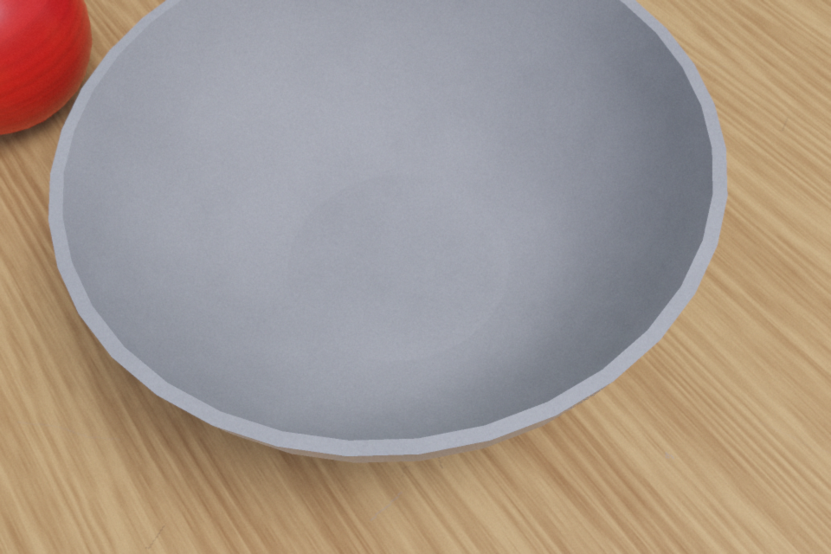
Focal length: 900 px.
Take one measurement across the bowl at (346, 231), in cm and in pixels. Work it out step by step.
Real span ≈ 14.0 cm
Edges: (51, 231), (719, 231)
Apparent span = 719 − 51 = 668 px
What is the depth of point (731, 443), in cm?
21.6
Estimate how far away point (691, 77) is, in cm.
20.7
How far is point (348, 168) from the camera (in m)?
0.260
